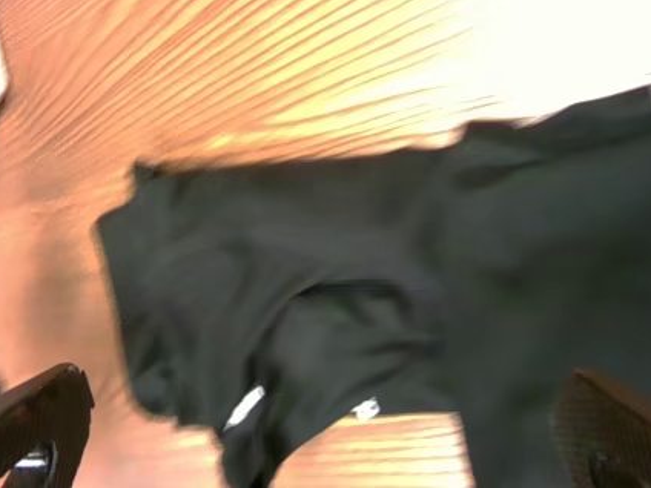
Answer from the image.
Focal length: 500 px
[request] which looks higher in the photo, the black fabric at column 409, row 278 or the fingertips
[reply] the black fabric at column 409, row 278
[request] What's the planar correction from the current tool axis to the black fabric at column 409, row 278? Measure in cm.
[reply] 4.2 cm to the right, 6.1 cm down
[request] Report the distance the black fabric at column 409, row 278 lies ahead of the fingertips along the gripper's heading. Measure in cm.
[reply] 13.6 cm
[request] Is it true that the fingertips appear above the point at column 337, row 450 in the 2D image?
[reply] yes
